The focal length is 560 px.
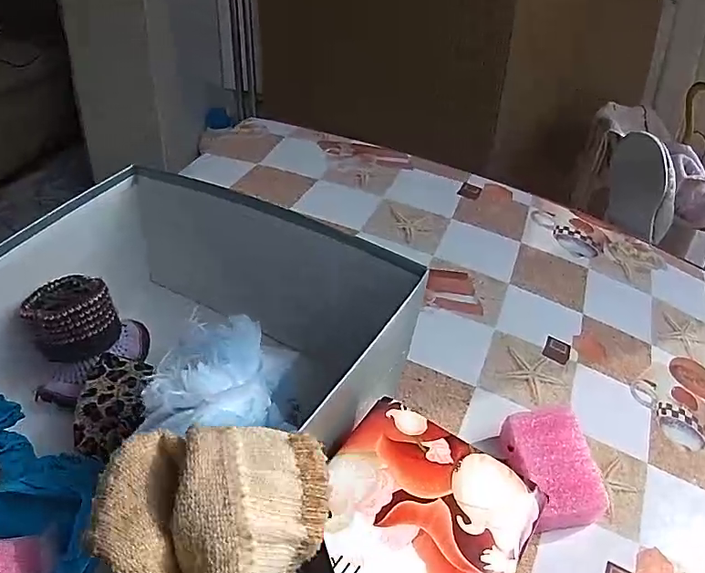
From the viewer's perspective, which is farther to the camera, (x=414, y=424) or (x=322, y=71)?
(x=322, y=71)

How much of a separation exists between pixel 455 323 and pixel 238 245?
164mm

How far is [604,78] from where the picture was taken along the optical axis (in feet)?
3.543

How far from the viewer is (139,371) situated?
27.7 cm

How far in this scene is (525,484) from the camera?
8.96 inches

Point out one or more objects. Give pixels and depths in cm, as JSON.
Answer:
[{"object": "tan sock", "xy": [222, 555], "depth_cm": 7.8}]

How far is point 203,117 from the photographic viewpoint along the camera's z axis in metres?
1.422

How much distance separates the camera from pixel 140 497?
8.6cm

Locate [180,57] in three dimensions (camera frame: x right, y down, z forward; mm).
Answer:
(-380, -566, 1241)

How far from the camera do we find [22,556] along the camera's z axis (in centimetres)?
21.6

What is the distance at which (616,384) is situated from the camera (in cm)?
37.5

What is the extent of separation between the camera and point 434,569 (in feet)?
0.618

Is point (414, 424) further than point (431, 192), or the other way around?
point (431, 192)

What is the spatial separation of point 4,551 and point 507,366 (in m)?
0.327

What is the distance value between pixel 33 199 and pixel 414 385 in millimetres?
1550

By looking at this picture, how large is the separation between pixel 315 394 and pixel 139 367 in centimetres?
10.6

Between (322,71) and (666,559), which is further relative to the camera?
(322,71)

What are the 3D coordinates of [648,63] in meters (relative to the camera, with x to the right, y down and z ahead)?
(0.703, -0.534, 1.106)
